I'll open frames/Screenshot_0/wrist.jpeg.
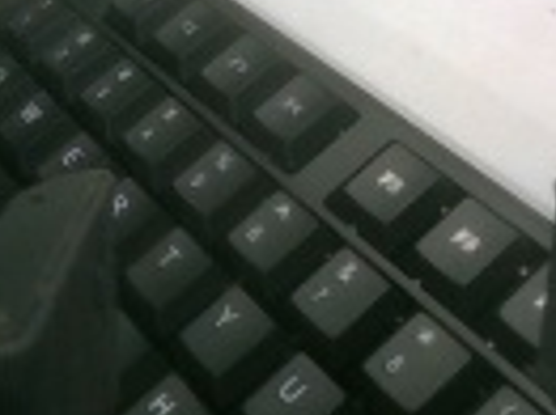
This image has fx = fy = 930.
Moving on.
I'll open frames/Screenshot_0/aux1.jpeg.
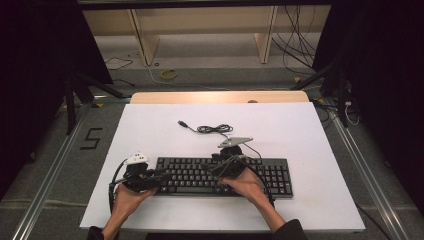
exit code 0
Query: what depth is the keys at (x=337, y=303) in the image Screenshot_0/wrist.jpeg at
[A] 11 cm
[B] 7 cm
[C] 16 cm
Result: C
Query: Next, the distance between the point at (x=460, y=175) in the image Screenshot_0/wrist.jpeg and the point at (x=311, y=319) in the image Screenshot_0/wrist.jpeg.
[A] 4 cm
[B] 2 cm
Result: A
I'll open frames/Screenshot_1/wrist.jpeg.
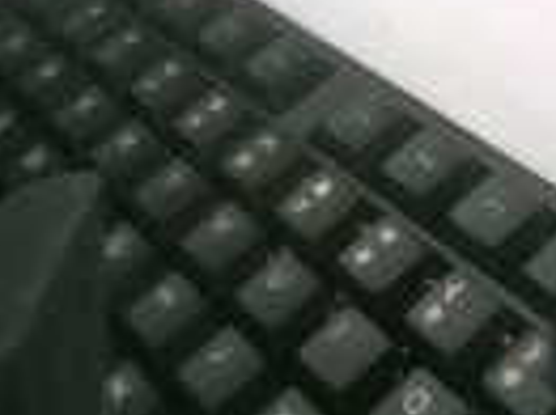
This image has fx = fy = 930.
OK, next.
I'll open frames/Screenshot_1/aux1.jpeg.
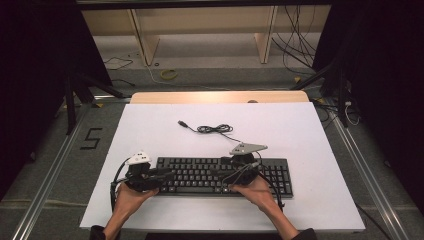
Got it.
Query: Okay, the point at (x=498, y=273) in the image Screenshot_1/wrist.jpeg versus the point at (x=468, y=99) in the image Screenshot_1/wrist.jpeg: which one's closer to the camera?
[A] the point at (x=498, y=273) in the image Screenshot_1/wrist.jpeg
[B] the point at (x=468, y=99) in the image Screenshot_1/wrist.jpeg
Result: A
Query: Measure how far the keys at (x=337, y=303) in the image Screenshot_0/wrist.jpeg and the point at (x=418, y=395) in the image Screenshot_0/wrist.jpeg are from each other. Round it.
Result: 2 cm.
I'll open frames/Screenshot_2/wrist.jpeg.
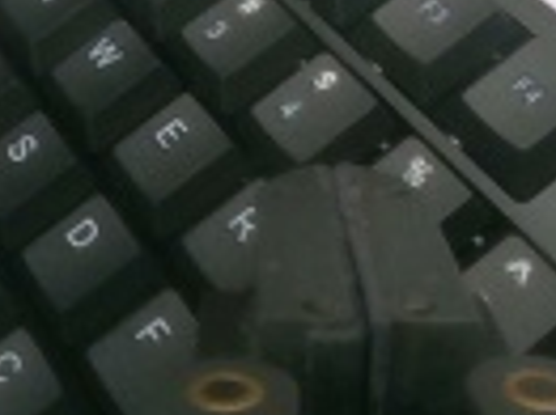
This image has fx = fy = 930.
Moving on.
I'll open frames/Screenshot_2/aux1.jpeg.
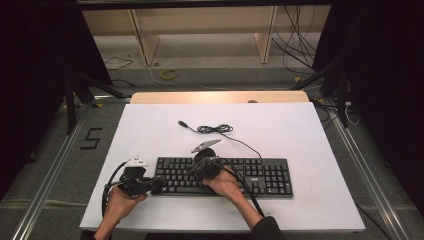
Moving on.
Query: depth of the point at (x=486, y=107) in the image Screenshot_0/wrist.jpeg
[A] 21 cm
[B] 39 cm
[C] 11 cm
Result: A
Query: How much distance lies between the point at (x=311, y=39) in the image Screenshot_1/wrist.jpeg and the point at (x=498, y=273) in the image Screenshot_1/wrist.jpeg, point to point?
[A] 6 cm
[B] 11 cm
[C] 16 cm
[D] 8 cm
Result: D
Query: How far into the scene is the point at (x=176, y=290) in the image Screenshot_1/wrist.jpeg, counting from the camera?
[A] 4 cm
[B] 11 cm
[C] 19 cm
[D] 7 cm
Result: C
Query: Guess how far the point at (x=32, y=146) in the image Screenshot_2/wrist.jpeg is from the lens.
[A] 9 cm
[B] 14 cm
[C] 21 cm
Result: B
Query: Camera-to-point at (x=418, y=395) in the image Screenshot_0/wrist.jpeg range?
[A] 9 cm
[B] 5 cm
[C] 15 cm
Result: C
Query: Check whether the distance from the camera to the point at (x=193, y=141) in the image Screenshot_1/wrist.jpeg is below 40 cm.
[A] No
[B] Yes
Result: B
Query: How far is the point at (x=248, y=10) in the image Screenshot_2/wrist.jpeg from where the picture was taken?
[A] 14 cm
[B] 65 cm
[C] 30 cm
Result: A
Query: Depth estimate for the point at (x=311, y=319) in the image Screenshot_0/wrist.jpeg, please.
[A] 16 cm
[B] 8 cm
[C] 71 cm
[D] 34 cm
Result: A
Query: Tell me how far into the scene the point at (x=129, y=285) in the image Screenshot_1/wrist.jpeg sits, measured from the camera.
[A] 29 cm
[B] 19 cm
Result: B
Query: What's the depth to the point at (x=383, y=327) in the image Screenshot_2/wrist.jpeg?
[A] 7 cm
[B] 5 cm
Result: A
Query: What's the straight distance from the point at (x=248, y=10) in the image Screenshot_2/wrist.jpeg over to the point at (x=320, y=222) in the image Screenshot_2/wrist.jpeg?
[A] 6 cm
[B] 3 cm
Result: A
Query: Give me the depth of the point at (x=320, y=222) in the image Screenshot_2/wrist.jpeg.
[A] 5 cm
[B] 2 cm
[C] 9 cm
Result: C
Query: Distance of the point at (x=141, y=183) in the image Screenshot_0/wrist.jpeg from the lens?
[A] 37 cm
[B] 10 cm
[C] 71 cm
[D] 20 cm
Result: D
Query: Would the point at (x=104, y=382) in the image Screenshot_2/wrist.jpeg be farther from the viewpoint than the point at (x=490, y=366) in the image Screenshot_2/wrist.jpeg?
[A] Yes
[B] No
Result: A
